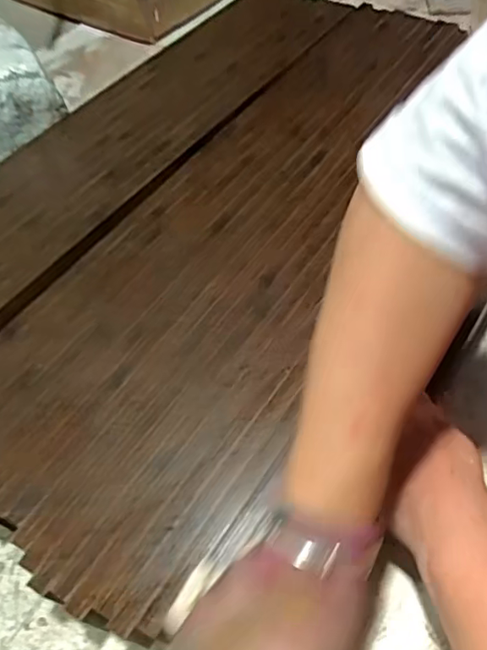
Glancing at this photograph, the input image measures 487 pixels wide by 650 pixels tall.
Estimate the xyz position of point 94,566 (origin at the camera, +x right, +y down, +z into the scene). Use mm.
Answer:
(-93, 155, 334)

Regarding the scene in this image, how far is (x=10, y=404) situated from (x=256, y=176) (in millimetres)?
312

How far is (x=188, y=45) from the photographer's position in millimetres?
764

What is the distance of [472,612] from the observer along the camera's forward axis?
9.62 inches

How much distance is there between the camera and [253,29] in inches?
30.07

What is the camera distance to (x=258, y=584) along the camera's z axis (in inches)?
9.80

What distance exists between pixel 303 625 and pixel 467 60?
0.869 ft

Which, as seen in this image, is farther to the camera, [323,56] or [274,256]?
[323,56]

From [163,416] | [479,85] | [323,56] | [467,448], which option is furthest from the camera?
[323,56]

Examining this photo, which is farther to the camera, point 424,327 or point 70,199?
point 70,199

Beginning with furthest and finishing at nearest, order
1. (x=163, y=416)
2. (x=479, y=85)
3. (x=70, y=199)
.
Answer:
(x=70, y=199), (x=163, y=416), (x=479, y=85)

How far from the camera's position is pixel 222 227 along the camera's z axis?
1.733 ft

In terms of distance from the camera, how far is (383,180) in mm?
260

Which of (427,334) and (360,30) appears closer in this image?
(427,334)

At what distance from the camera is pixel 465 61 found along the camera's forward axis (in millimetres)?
235

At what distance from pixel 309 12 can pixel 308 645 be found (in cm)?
79.9

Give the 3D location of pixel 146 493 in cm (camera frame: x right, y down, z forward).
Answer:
(-6.4, 11.7, 36.1)

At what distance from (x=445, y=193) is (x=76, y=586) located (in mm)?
308

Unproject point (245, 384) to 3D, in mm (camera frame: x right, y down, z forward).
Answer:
(4, 49, 412)

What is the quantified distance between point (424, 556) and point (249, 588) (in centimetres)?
10.8

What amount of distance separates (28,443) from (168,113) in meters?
0.41

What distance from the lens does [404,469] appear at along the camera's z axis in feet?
1.04

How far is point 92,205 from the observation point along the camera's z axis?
1.876 ft
